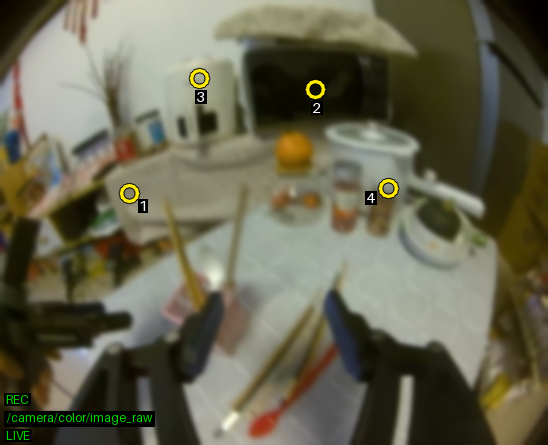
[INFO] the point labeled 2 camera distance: 47.2cm
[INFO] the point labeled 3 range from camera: 44.5cm
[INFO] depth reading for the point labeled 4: 35.2cm
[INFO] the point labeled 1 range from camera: 61.1cm
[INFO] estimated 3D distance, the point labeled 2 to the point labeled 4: 36.0cm
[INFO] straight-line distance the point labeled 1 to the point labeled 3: 45.9cm
